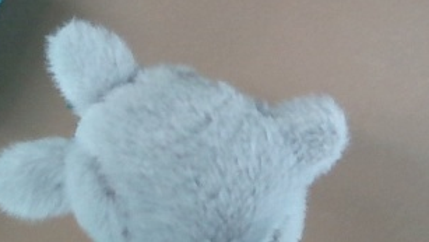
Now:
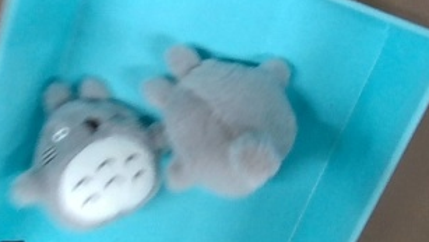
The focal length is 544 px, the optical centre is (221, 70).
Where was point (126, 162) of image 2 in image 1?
out of view
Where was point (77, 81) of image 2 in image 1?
out of view
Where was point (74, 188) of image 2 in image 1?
out of view
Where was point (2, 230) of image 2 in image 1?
out of view
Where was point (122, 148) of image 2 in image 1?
out of view
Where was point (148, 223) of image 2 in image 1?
out of view
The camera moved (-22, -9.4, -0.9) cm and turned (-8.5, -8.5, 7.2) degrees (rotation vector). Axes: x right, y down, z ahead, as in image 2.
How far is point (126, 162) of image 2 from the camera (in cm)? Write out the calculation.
Same point in image 1: out of view, so can't triangulate
Depth ~ 37.7 cm
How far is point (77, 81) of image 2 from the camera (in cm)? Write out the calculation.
Same point in image 1: out of view, so can't triangulate
Depth ~ 42.7 cm
